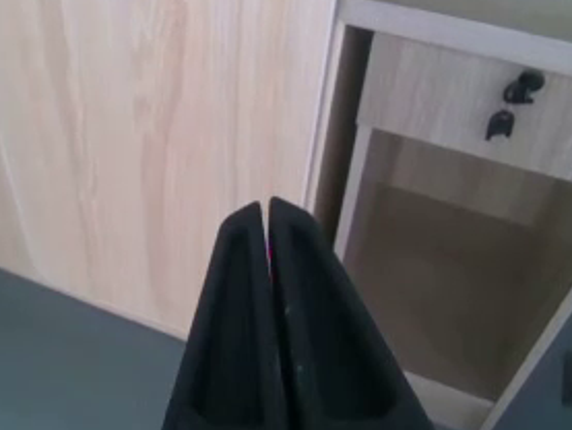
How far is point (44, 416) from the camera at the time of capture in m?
0.93

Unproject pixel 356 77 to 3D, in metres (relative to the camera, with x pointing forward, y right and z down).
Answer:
(0.709, 0.068, -0.137)

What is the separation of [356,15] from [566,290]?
1.416 feet

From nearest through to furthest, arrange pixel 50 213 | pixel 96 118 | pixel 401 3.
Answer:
pixel 401 3
pixel 96 118
pixel 50 213

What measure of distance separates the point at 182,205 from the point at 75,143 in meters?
0.15

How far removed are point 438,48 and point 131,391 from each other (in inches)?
25.41

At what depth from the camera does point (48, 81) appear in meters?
0.74

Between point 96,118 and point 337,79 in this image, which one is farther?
point 96,118

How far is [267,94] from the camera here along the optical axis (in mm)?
680

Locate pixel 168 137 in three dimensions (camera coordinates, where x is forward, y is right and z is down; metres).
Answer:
(0.752, -0.131, -0.085)

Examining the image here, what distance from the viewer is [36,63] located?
72.8 cm

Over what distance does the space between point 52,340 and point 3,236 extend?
17.7 cm

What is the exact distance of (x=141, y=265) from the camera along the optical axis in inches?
36.71

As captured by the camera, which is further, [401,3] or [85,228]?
[85,228]

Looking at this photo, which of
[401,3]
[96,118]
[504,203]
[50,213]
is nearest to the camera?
[401,3]

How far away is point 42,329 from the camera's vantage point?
1022mm

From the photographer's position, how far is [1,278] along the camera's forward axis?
3.523ft

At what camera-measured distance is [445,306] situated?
1.11 metres

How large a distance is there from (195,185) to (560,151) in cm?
37.9

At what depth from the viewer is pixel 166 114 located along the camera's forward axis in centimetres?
73.1

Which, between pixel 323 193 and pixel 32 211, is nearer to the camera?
pixel 323 193

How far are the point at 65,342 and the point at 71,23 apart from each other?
52.7 centimetres

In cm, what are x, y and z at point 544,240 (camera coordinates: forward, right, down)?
(100.6, 35.6, 3.9)
